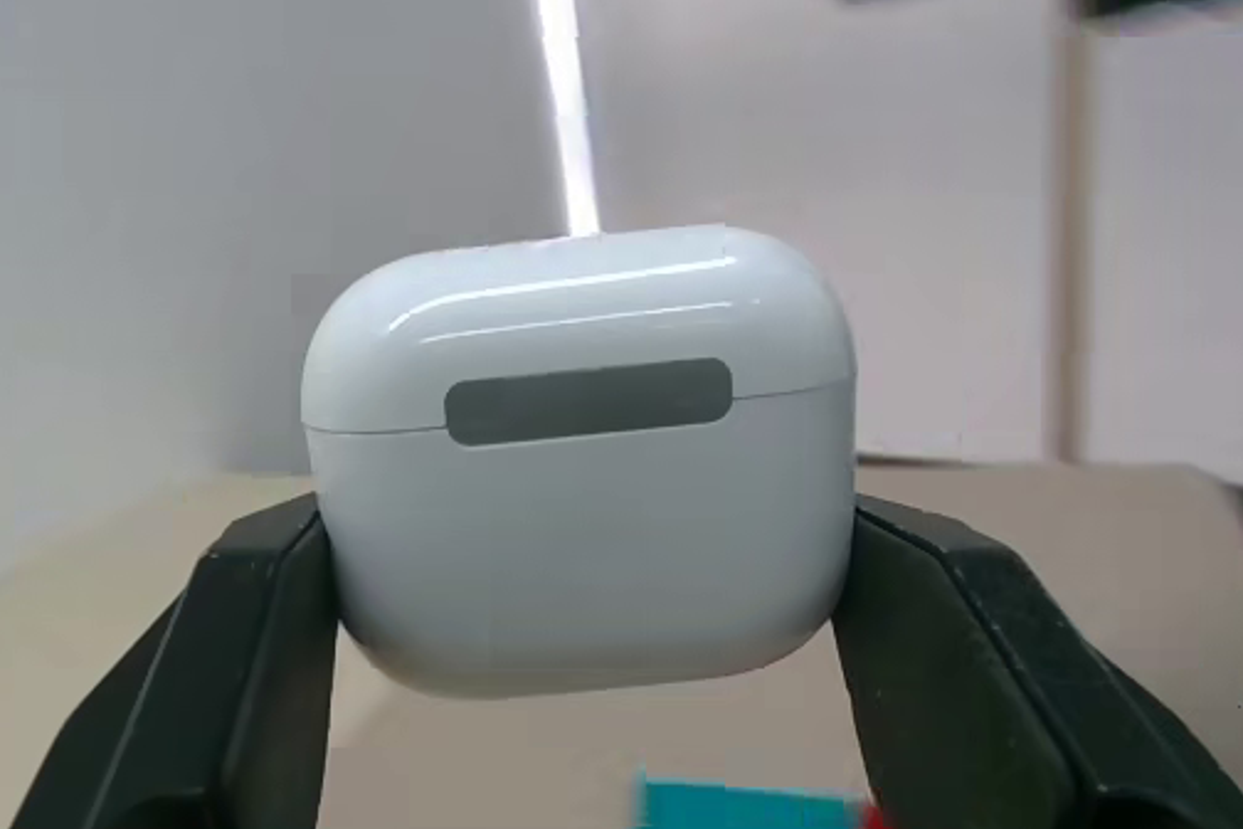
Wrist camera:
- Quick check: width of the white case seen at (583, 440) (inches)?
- 1.9 in
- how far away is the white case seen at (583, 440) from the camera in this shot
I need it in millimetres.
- 83 mm
